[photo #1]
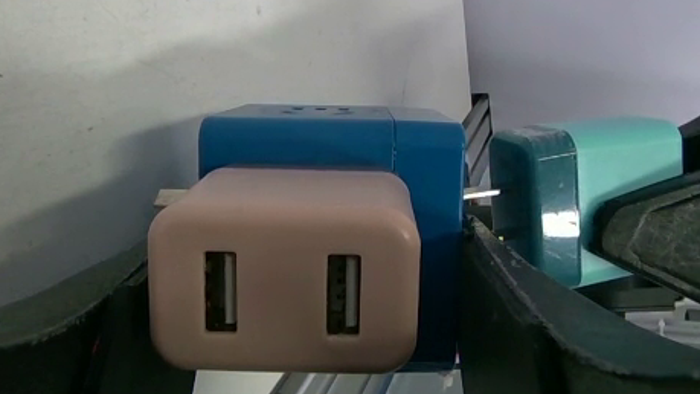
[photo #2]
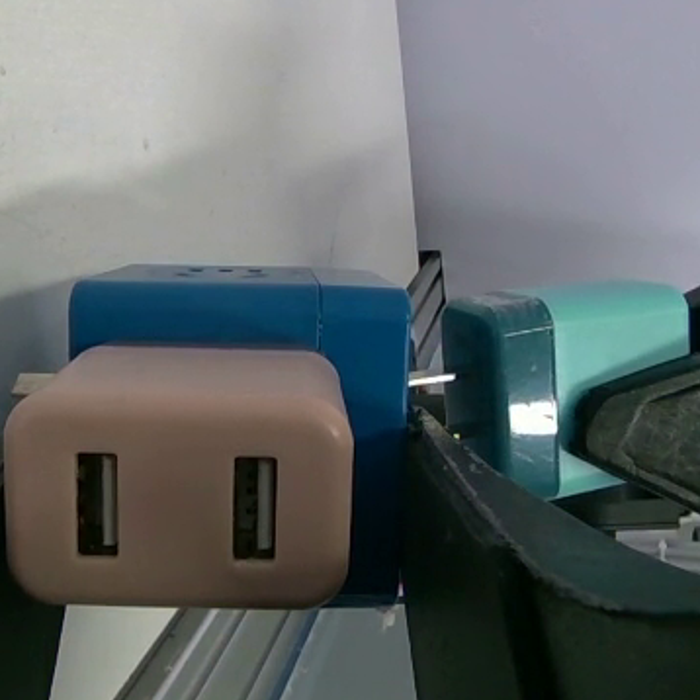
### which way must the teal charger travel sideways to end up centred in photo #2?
left

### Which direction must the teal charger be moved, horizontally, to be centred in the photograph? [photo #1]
left

